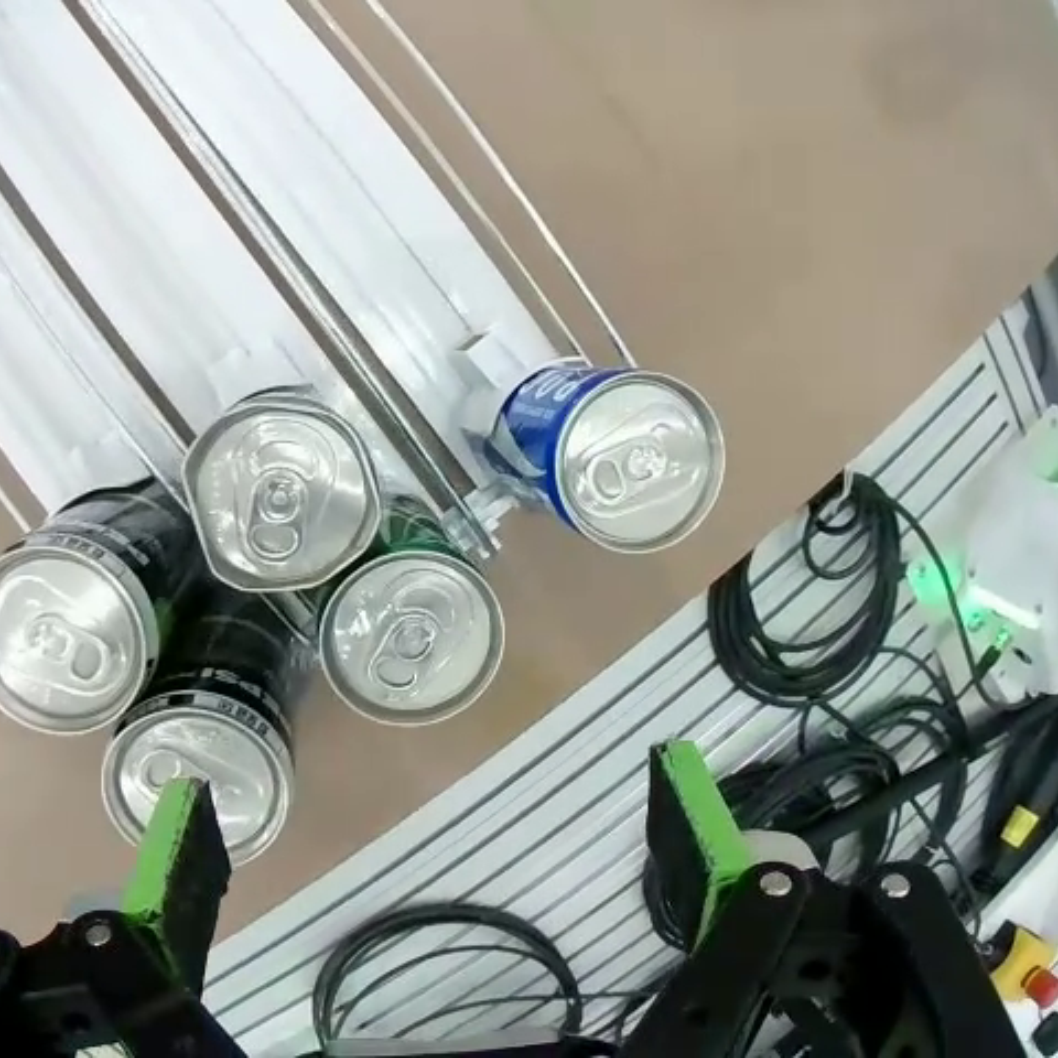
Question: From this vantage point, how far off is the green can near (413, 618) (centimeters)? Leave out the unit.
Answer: 21.3

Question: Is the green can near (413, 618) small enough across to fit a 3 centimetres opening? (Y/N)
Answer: N

